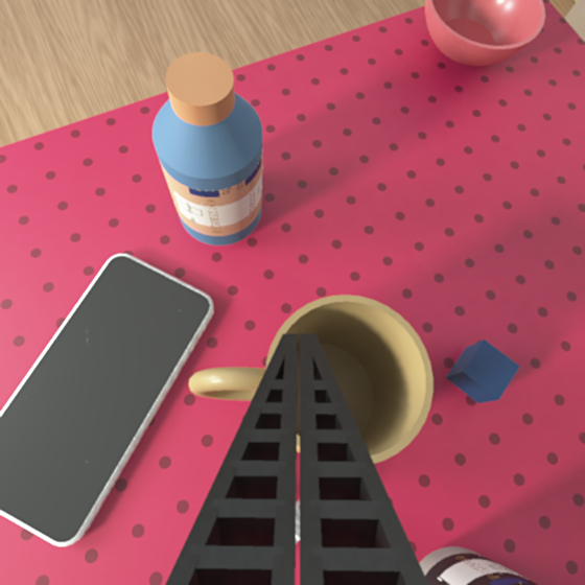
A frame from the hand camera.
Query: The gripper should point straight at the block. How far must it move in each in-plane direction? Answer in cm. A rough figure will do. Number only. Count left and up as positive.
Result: -11, -9
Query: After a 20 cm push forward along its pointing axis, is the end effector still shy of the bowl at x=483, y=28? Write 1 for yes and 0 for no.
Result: 1
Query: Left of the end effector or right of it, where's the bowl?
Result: right
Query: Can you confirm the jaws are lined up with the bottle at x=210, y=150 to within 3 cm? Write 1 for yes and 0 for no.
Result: 0
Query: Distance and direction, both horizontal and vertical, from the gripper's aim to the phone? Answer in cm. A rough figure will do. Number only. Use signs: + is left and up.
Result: +12, -10
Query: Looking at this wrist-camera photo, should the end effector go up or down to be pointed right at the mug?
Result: down
